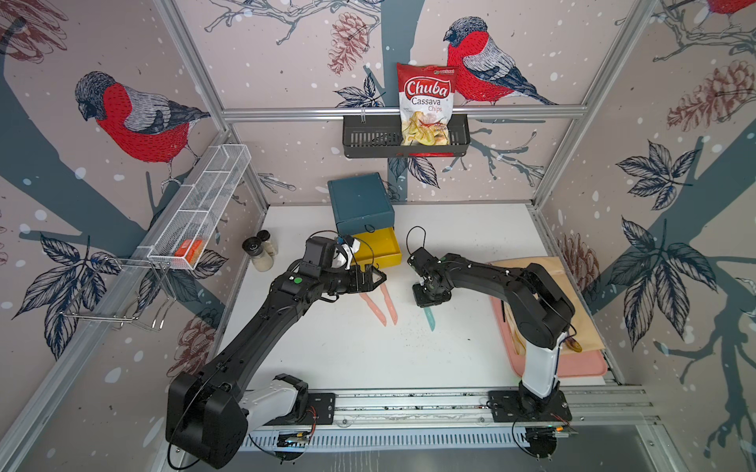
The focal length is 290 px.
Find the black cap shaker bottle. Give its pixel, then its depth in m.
(262, 261), 0.985 m
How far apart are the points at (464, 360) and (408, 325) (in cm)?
18.7
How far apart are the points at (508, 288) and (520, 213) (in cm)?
79.0
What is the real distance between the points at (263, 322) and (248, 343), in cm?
4.0
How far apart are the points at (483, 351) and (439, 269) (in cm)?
33.8
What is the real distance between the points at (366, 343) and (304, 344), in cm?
18.7
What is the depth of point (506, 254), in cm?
106.3
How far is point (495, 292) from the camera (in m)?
0.57
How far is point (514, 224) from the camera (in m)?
1.16
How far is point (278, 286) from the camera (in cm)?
55.6
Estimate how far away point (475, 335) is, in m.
0.87
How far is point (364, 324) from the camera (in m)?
0.90
